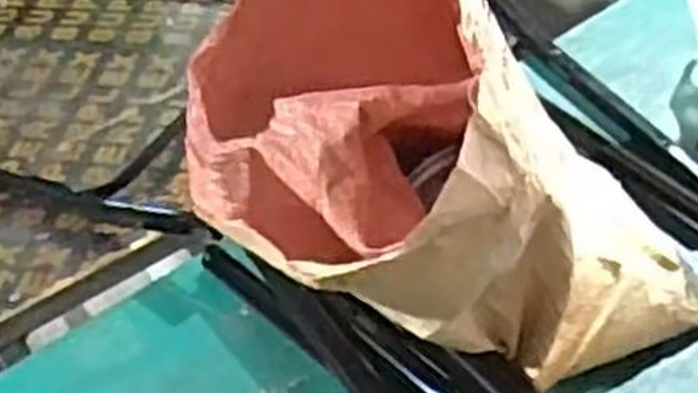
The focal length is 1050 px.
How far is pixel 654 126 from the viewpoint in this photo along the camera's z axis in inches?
39.33

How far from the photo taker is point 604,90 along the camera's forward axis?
1031 mm

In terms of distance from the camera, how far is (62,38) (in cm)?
123.9

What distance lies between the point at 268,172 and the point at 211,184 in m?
0.038

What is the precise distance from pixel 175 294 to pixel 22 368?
0.135 metres

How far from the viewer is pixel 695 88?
1040 millimetres

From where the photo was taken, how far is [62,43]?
4.060 ft

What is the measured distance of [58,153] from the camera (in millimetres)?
1079

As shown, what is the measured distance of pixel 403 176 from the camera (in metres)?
0.819

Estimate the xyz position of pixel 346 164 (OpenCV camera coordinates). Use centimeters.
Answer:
(-0.1, -2.2, 71.3)

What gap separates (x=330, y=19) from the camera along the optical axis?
0.756 m

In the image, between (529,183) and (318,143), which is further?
(318,143)

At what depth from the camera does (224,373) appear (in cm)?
85.6

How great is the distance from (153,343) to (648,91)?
0.541m

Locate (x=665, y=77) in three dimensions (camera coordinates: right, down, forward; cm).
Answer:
(32.7, -12.2, 105.7)

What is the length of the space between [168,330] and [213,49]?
0.938ft

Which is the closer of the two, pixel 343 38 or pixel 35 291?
pixel 343 38

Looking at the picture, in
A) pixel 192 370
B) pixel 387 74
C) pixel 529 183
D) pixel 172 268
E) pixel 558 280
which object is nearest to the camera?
pixel 529 183

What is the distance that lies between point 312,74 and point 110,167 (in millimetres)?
355

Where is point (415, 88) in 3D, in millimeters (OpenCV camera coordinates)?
(49, -79, 763)

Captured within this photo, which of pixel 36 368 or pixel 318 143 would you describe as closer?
pixel 318 143

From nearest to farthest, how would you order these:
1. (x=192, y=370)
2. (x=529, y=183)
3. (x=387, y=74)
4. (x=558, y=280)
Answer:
1. (x=529, y=183)
2. (x=558, y=280)
3. (x=387, y=74)
4. (x=192, y=370)

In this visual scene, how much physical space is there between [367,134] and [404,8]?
103mm
